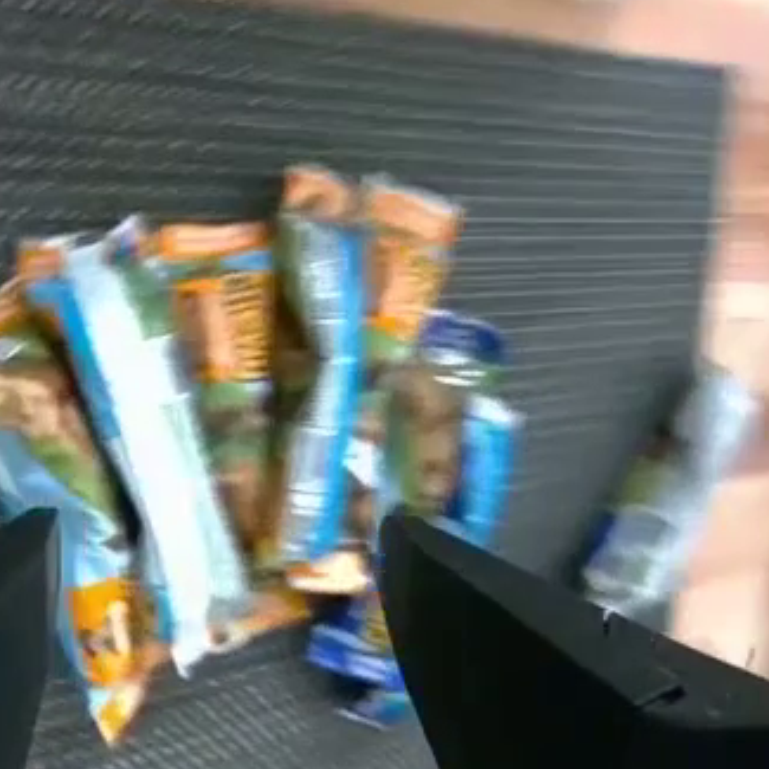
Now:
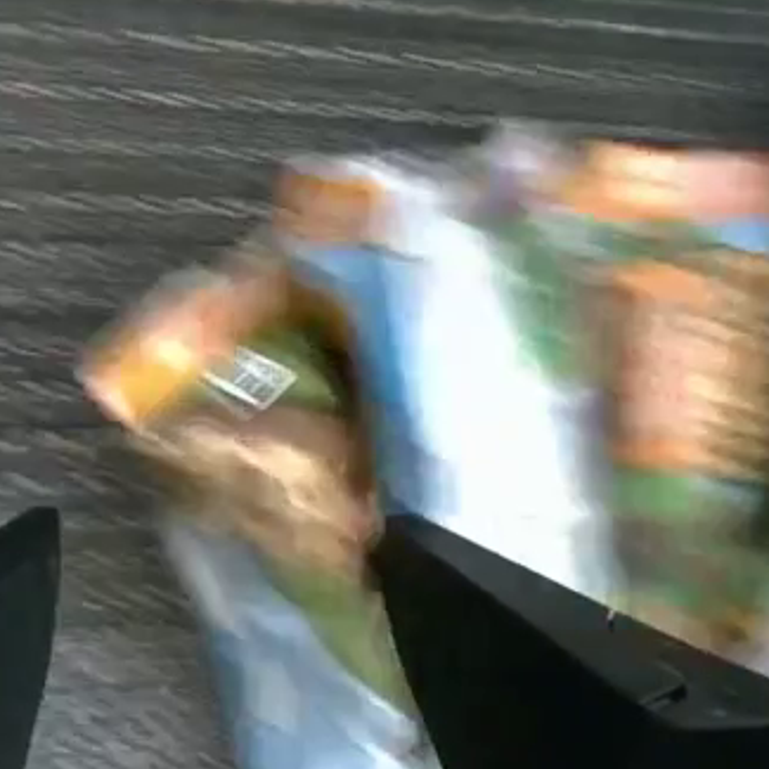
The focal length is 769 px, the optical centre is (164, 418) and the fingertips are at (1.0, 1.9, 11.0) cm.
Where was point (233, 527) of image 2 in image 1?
[3, 424]
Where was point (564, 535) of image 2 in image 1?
[184, 423]
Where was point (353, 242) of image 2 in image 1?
[52, 280]
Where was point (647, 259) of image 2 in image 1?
[196, 277]
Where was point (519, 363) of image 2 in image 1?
[143, 332]
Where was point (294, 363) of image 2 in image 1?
[30, 341]
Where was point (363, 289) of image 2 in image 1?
[60, 303]
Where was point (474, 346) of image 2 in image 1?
[121, 328]
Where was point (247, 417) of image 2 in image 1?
[7, 366]
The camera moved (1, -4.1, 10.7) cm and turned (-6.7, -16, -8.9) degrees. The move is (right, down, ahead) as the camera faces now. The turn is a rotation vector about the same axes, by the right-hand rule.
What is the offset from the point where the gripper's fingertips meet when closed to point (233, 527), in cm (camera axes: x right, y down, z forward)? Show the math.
In image 1: (3, 424)
Lens distortion: small
With the camera's turn undone = (3, 424) rotated by (6.7, 16, 8.9) degrees = (227, 326)
Shift in y = 326 - 527 = -201 px
Pixels from centre = 326 - 418 = -92 px
Depth = (focal length × move down - pixels from centre × move ahead) / shift = (769 × (-4.1) - (-92) × 10.7) / (-201) = (-3152.9 - (-984.4)) / (-201) = -2168.5 / (-201) = 10.8 cm
Right of the camera = (x - centre x) × depth / focal length = (233 - 164) × 10.8 / 769 = 1.0 cm
Down from the camera = (y - centre y) × depth / focal length = (527 - 418) × 10.8 / 769 = 1.5 cm
From the fingertips = (right, down, depth) - fingertips = (1.0, 1.5, 10.8) - (1.0, 1.9, 11.0) = (0.0, -0.4, -0.2) cm
Between the fingers? yes
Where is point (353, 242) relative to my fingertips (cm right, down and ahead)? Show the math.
In image 1: (52, 280)
Lens distortion: small
With the camera's turn undone = (52, 280) rotated by (6.7, 16, 8.9) degrees = (298, 185)
Shift in y = 185 - 242 = -57 px
Pixels from centre = 185 - 418 = -233 px
Depth = (focal length × move down - pixels from centre × move ahead) / shift = (769 × (-4.1) - (-233) × 10.7) / (-57) = (-3152.9 - (-2493.1)) / (-57) = -659.8 / (-57) = 11.6 cm
Right of the camera = (x - centre x) × depth / focal length = (353 - 164) × 11.6 / 769 = 2.9 cm
Down from the camera = (y - centre y) × depth / focal length = (242 - 418) × 11.6 / 769 = -2.7 cm
From the fingertips = (right, down, depth) - fingertips = (2.9, -2.7, 11.6) - (1.0, 1.9, 11.0) = (1.9, -4.6, 0.6) cm
Between the fingers? no
